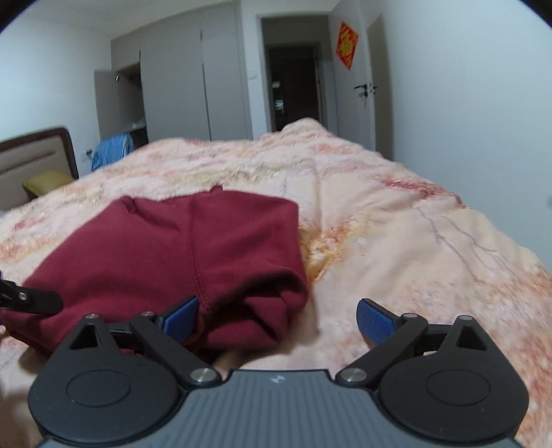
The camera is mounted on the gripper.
Input: Give the pixel coordinates of the bedspread.
Output: (x=414, y=241)
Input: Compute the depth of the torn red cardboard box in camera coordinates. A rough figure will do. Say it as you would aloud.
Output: Not in this picture
Input: Locate the open doorway with one point.
Output: (x=293, y=79)
Input: Is there a red decoration in view? (Y/N)
Output: Y
